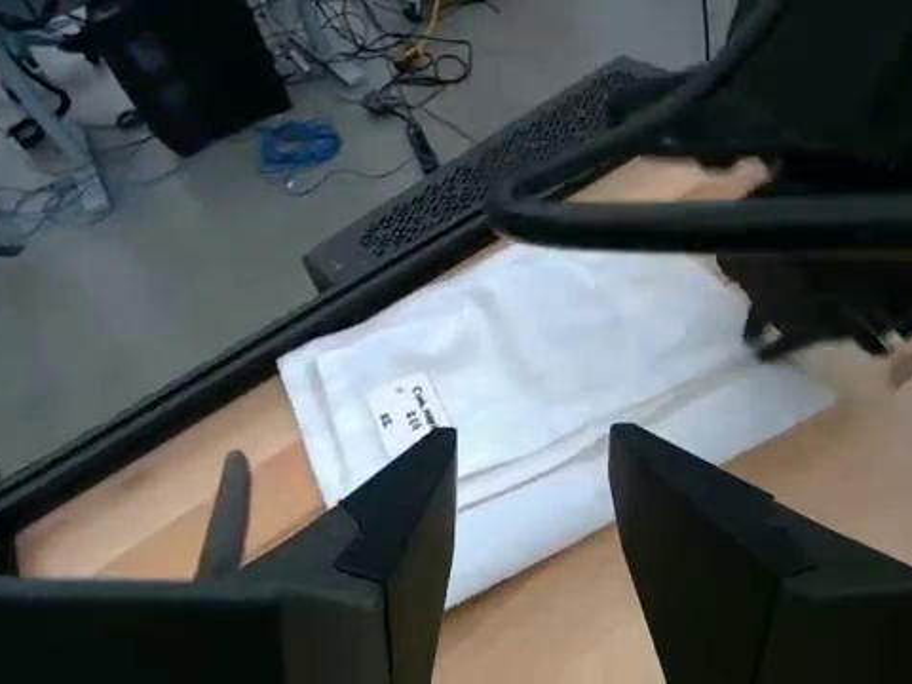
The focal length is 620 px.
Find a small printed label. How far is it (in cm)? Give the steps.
Pixel: (403, 401)
Edges: (378, 426), (437, 398)
Span in pixels = √((437 − 378)² + (426 − 398)²) = 65 px
Real span ≈ 3.5 cm
Distance from the camera = focal length × real span ÷ span in pixels = 620 × 3.5 ÷ 65 = 33.4 cm
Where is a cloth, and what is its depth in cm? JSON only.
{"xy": [563, 342], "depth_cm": 34.6}
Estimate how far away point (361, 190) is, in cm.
189.1
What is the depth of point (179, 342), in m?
1.62
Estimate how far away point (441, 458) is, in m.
0.09
